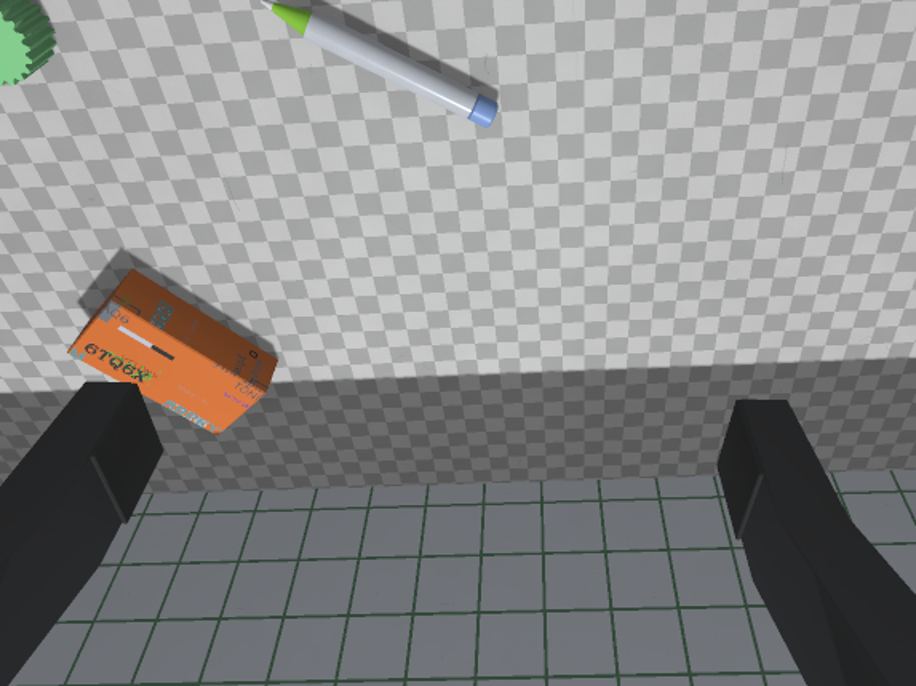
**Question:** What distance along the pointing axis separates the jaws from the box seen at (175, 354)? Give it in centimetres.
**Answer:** ~23.4 centimetres

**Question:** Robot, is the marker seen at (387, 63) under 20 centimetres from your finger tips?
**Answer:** nope

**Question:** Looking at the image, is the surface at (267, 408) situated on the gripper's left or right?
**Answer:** left

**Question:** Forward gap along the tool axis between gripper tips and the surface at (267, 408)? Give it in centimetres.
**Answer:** ~26.6 centimetres

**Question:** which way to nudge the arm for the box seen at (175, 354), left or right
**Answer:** left

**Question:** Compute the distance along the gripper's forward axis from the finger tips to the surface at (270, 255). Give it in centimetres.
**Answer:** ~26.3 centimetres

